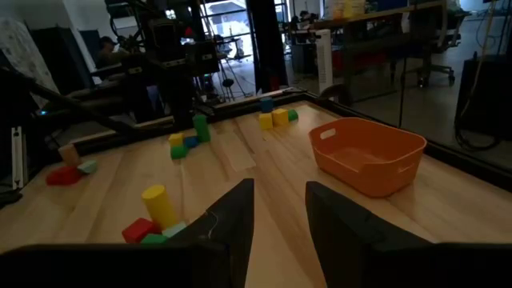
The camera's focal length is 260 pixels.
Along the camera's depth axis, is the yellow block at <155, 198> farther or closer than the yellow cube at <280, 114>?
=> closer
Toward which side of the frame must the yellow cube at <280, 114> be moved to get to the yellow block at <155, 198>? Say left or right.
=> left
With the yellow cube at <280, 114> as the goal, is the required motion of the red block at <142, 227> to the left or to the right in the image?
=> right
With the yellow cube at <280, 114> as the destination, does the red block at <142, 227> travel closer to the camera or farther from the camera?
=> farther
